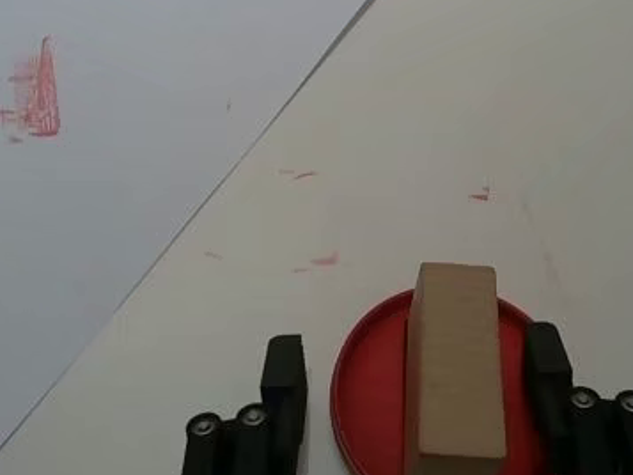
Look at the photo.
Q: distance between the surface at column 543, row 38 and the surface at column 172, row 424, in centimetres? About 21.3 centimeters
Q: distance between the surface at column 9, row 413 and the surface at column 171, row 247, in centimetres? About 6.2 centimeters
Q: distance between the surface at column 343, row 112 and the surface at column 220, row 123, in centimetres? About 4.5 centimeters
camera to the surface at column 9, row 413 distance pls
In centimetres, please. About 19.2 centimeters
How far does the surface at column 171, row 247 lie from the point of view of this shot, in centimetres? About 22.2 centimeters
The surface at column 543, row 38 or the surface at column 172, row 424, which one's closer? The surface at column 172, row 424
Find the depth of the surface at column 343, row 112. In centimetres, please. About 25.8 centimeters
